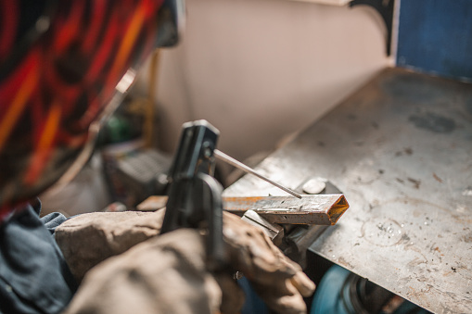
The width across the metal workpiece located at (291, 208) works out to 3.6 cm.
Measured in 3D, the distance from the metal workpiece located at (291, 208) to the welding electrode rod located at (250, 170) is 7.7 cm.
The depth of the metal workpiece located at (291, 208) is 80.2 cm.
